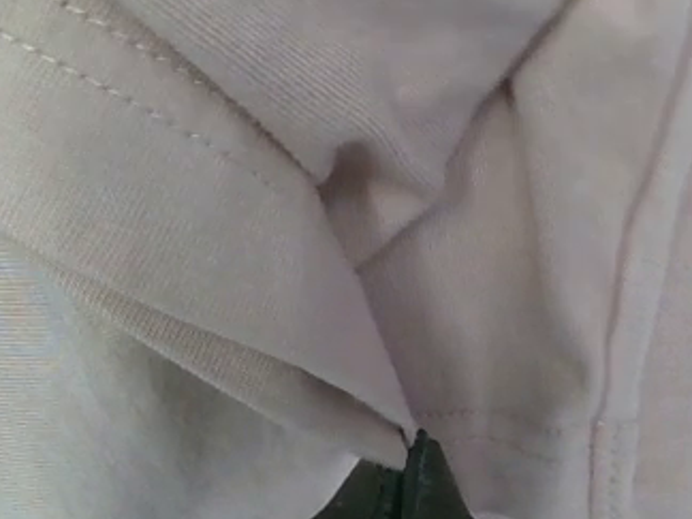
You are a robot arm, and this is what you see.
<question>Please estimate how far pixel (212, 112) lies from pixel (295, 101). Give it in mm.</question>
<answer>10 mm.</answer>
<question>Please estimate how far pixel (349, 135) lies from pixel (120, 270). Give it in mm.</question>
<answer>33 mm.</answer>
<question>Please estimate how far pixel (101, 325) lies from pixel (176, 473). Give it in mm.</question>
<answer>34 mm.</answer>
<question>I'm trying to figure out if pixel (176, 473) or pixel (212, 112) is closer to the camera. Which?</question>
<answer>Pixel (212, 112).</answer>
<question>I'd like the distance from the camera to pixel (447, 178). Give it in mm.</question>
<answer>135 mm.</answer>
<question>Which has the larger depth value, pixel (101, 325) or pixel (120, 270)?</question>
<answer>Pixel (101, 325).</answer>
